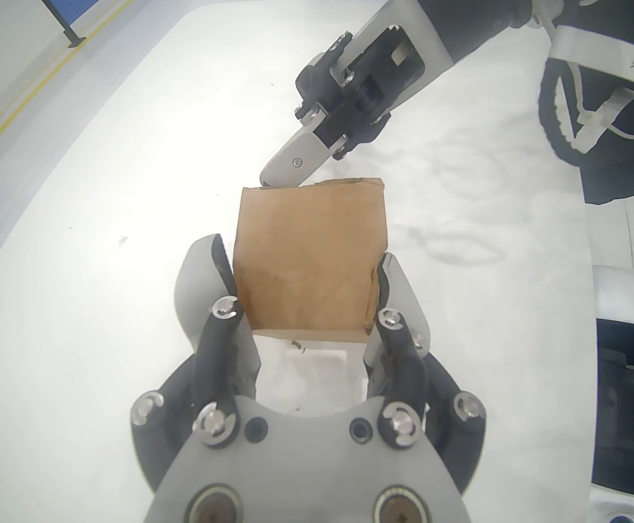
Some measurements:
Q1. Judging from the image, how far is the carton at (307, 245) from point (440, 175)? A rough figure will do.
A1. roughly 17 cm

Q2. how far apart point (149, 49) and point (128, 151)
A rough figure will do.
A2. roughly 230 cm

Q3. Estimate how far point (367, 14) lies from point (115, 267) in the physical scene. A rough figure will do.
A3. roughly 47 cm

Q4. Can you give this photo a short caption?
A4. Two robot grippers at a brown cardboard box

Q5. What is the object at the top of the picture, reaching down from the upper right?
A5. It is another robot arm with a grey and black gripper.

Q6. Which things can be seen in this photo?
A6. There is a brown cardboard box, a two-fingered gripper in the foreground, a second robot arm, a white work surface, some black equipment with cables, and a yellow line on the floor.

